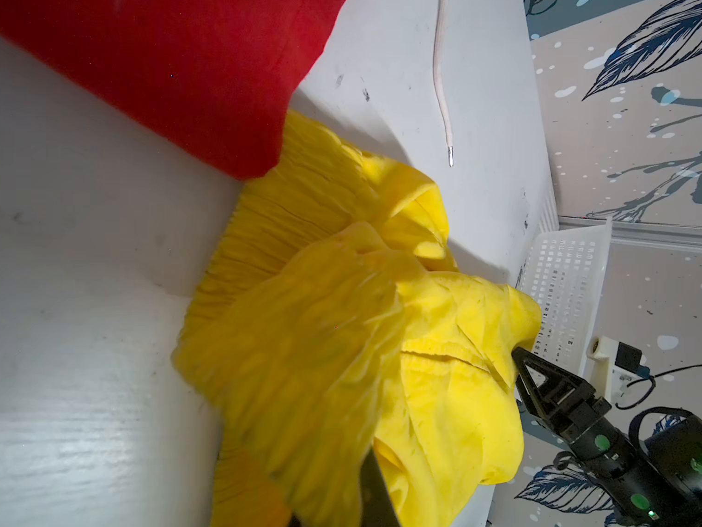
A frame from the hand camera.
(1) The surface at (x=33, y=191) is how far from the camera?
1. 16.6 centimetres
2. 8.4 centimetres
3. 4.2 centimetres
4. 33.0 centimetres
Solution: 2. 8.4 centimetres
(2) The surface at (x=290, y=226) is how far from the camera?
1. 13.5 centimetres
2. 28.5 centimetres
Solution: 1. 13.5 centimetres
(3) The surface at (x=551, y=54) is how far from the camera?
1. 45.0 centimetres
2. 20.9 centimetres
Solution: 1. 45.0 centimetres
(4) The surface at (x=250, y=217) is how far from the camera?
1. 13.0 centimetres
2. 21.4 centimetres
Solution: 1. 13.0 centimetres
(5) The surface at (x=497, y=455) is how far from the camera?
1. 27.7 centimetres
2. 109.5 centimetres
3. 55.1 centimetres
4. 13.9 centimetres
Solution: 1. 27.7 centimetres
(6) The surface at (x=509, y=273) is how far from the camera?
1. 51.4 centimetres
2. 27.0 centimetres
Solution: 1. 51.4 centimetres
